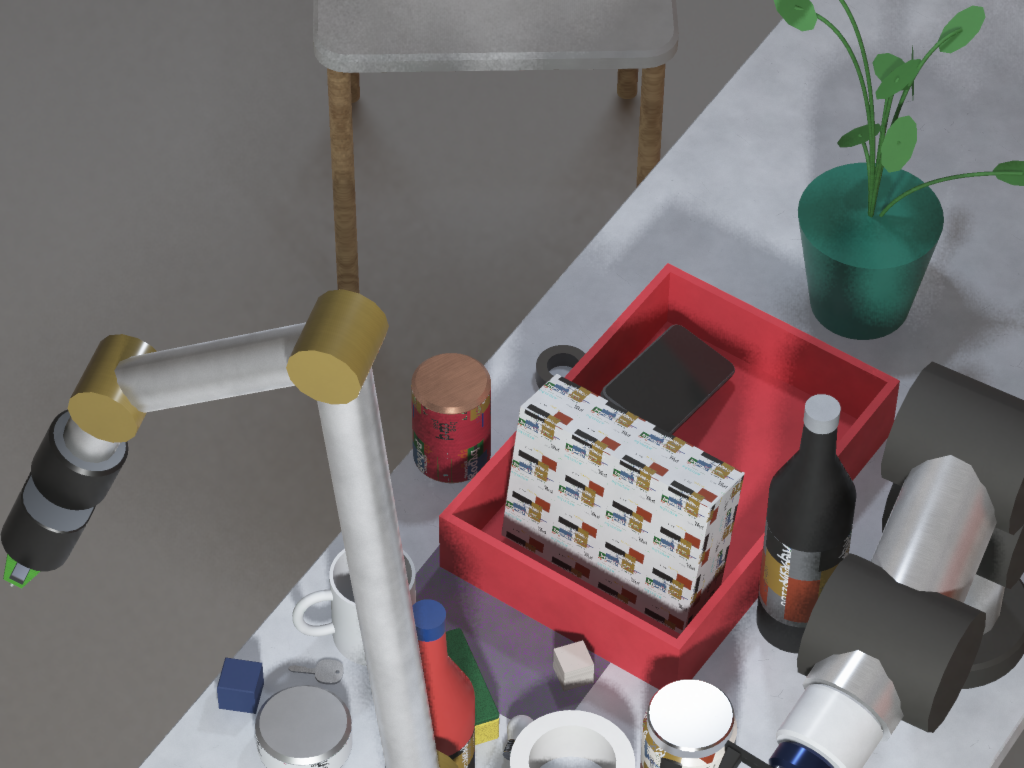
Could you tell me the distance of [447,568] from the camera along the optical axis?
3161 millimetres

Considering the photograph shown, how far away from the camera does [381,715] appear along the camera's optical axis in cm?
269.3

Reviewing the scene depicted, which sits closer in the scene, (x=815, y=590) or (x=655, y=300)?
(x=815, y=590)

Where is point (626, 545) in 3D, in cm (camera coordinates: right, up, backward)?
(10.3, -14.5, -308.3)

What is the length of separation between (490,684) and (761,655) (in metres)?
0.25

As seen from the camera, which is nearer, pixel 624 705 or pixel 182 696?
pixel 624 705

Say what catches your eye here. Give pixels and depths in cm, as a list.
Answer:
- block (240, 685): 303.7 cm
- can (304, 729): 300.6 cm

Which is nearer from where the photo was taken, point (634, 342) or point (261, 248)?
point (634, 342)

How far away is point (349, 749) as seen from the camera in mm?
3020

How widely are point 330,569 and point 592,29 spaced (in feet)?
4.10

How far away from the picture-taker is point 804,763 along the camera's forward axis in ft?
9.02

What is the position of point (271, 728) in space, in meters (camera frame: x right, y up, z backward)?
(-0.211, -0.302, -3.006)

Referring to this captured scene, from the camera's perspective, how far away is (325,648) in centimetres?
310.6

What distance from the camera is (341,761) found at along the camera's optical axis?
3.01 m

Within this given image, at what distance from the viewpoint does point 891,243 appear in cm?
326.3

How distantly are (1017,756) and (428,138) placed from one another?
1.22m

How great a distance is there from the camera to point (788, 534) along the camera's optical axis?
298.3cm

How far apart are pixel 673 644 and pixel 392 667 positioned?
0.45m
